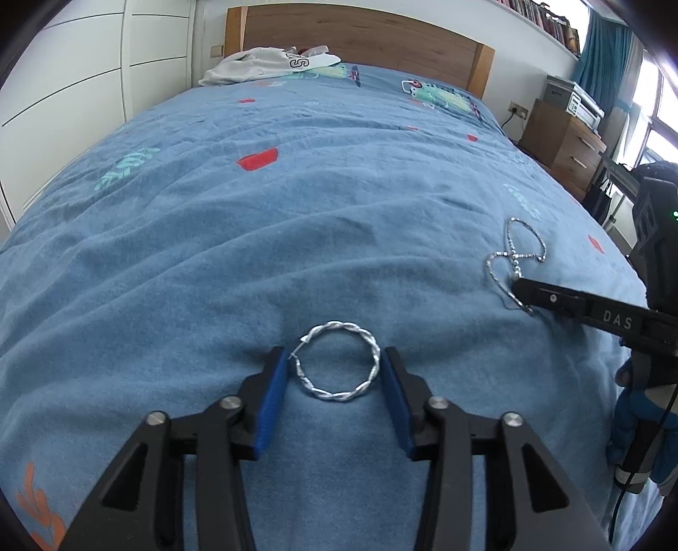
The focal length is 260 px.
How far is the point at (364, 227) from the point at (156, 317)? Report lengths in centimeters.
13

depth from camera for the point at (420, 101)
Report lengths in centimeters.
79

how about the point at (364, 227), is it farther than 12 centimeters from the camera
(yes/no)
yes

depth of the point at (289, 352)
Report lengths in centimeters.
11

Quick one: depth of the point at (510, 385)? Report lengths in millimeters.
109

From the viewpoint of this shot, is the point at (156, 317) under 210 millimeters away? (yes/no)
yes

